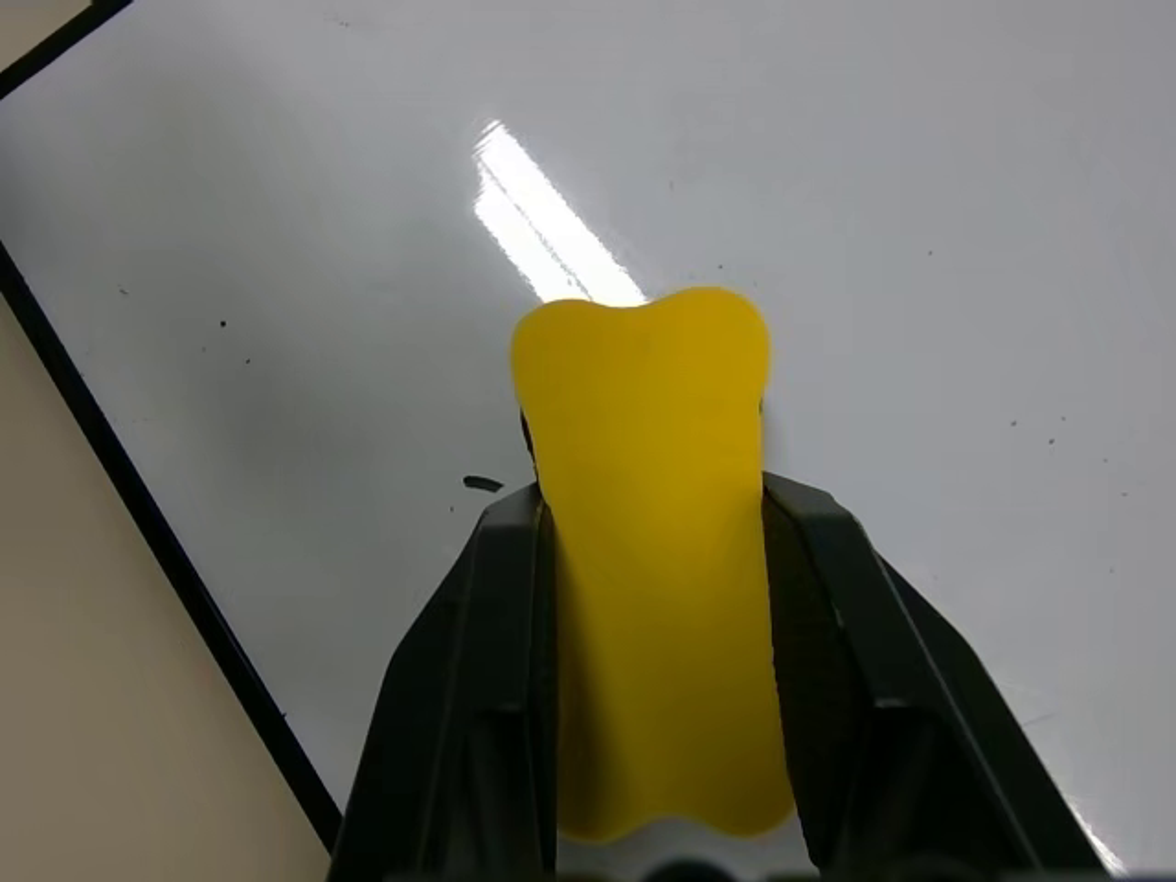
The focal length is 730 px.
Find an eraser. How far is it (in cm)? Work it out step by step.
Location: (647, 531)
Opposite edges: (636, 305), (664, 817)
Size in pixels = √((664 - 636)² + (817 - 305)²) = 513 px
Physical size ≈ 6.3 cm
Distance = focal length × physical size / size in pixels = 730 × 6.3 / 513 = 9.0 cm
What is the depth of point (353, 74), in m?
0.133
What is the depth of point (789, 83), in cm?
12.7
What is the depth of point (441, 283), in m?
0.124
